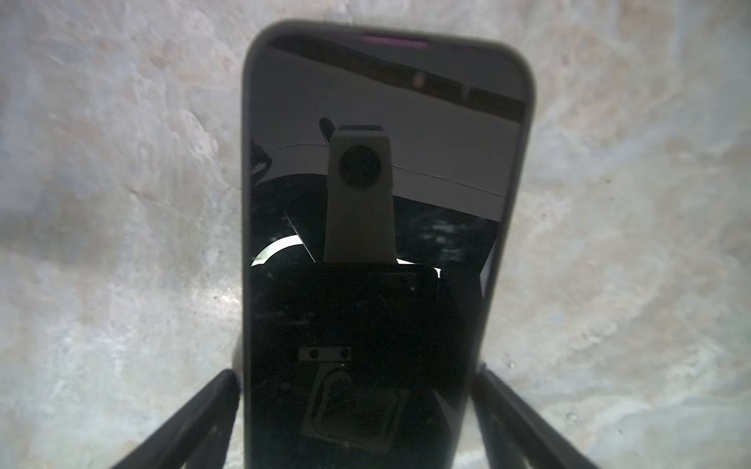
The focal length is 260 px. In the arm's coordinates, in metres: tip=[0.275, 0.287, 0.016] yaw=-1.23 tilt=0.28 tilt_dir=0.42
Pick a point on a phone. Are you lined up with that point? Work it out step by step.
Phone: pixel (366, 243)
Where the gripper would land: (352, 385)
Offset right in the image ≈ 0.005 m
Offset up in the image ≈ 0.049 m
Image right, in the arm's axes = (cos(yaw), sin(yaw)) = (cos(-1.23), sin(-1.23)) = (0.334, -0.942)
Image up, in the arm's axes = (-sin(yaw), cos(yaw)) = (0.942, 0.334)
Move = offset right × image right + offset up × image up = 0.005 × (0.334, -0.942) + 0.049 × (0.942, 0.334) = (0.048, 0.012) m
Goal = tip + move = (0.275, 0.287) + (0.048, 0.012) = (0.323, 0.299) m
Length of the move = √(0.048² + 0.012²) = 0.049 m
Lined up (within 0.02 m)? 0.049 ≥ 0.02, so no
